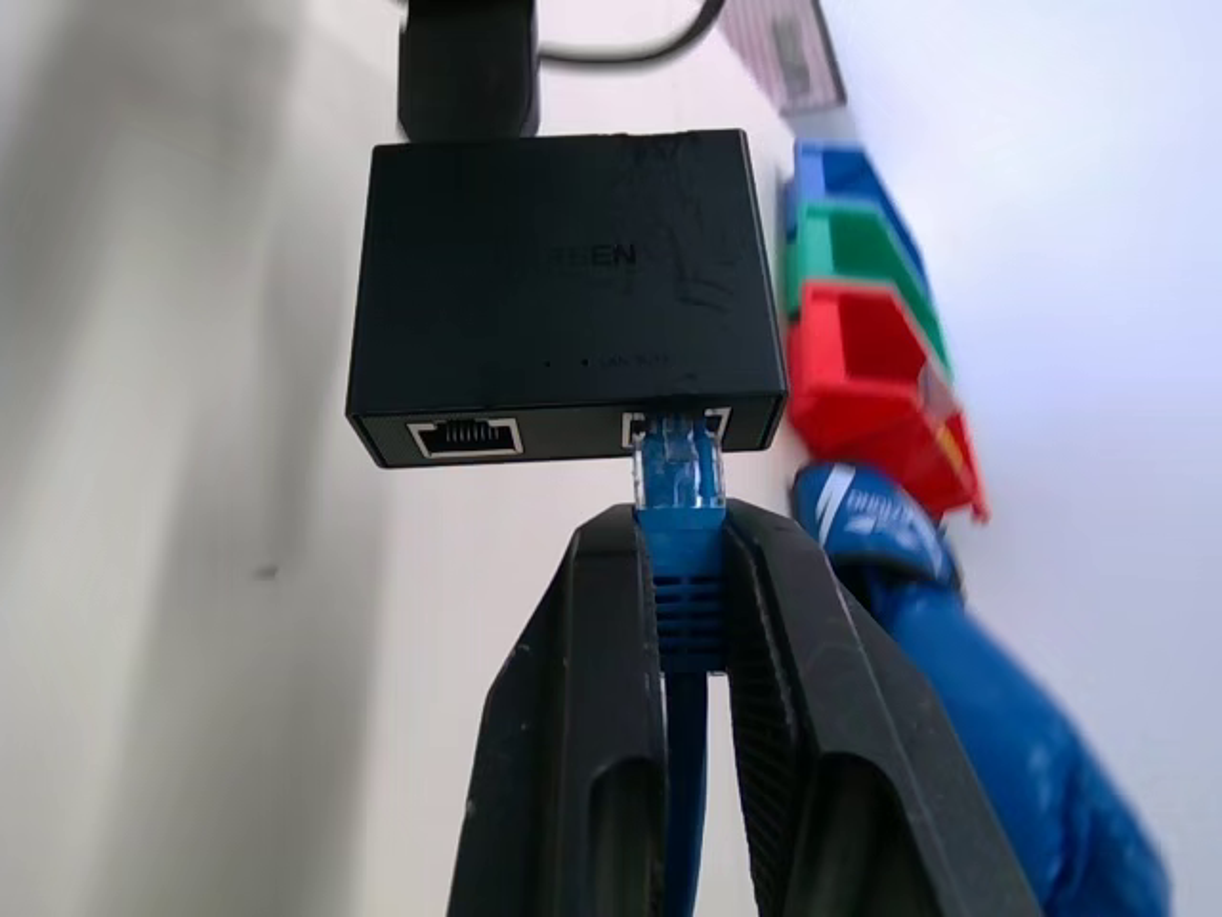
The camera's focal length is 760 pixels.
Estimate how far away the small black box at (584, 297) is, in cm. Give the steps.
Actual size ≈ 5.9 cm
Edge pixels: (358, 308), (770, 288)
Size in pixels = √((770 − 358)² + (308 − 288)²) = 412 px
Distance from the camera = focal length × actual size / size in pixels = 760 × 5.9 / 412 = 10.9 cm
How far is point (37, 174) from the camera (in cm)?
17.1
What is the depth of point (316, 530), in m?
0.197
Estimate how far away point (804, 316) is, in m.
0.523
